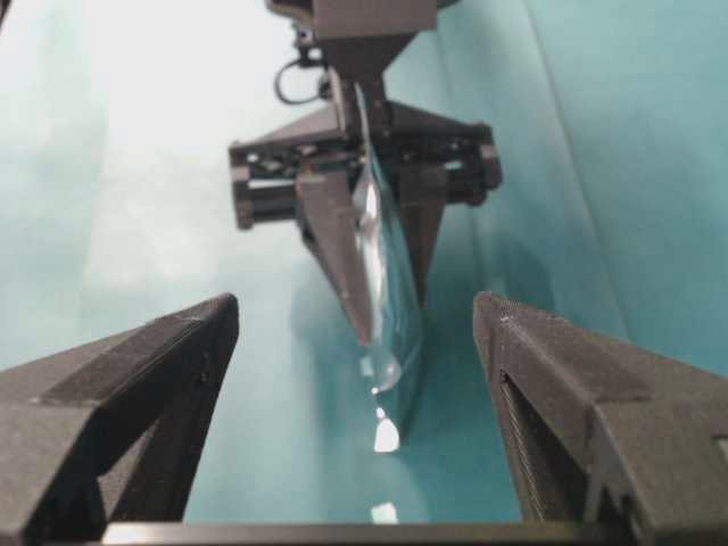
Camera-to-surface at (506, 42) range? Roughly is fine.
~57 centimetres.
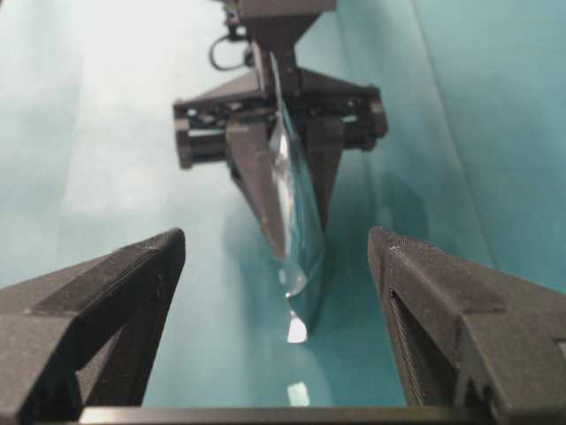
Camera-to-surface at (194, 109) range? Roughly is fine.
~40 centimetres.
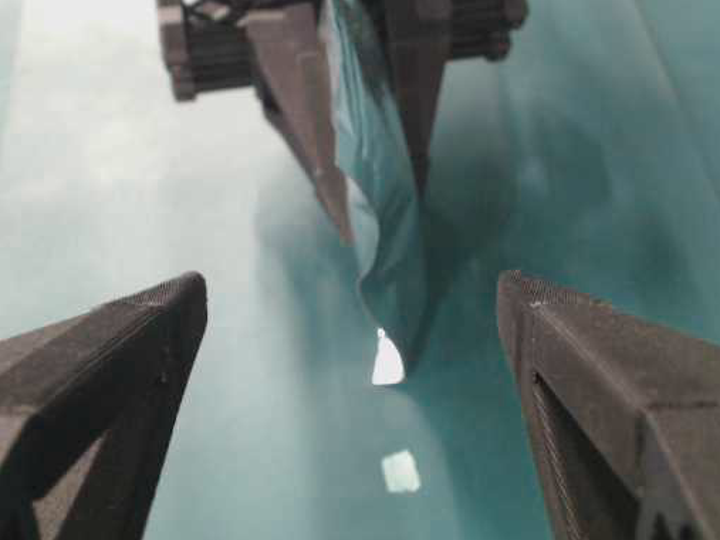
Camera-to-surface at (445, 141) range? Roughly is fine.
~44 centimetres.
